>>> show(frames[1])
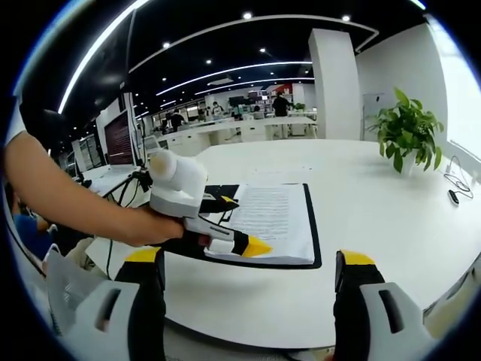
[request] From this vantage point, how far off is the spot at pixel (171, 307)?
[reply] 0.6ft or so.
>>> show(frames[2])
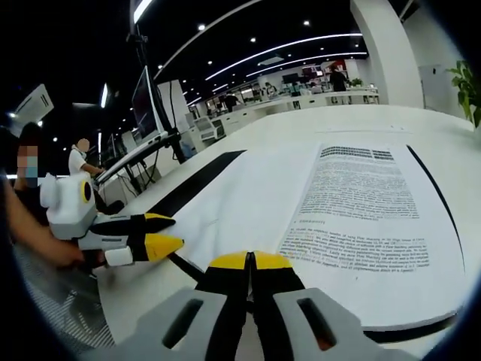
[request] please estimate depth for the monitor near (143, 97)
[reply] 1.3ft, roughly.
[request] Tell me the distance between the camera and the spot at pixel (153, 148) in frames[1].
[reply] 9.5ft from the camera.
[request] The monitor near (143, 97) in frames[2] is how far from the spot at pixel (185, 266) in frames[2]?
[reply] Around 1.8ft.
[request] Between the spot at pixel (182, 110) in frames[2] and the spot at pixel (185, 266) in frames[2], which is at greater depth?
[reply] That would be the spot at pixel (182, 110) in frames[2].
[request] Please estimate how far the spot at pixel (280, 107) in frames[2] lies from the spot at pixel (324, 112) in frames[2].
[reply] It's about 9.6ft.
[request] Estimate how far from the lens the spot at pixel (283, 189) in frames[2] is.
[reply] About 0.6ft.
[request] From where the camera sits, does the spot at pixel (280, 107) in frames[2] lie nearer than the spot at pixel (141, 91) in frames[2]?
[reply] No
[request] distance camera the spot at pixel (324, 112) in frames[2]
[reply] The depth is 2.0ft.
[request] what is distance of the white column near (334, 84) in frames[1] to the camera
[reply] Depth: 6.5ft.
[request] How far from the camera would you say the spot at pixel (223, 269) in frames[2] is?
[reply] Roughly 0.3ft.
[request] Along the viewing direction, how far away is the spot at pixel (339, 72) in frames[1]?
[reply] It's 6.1ft away.
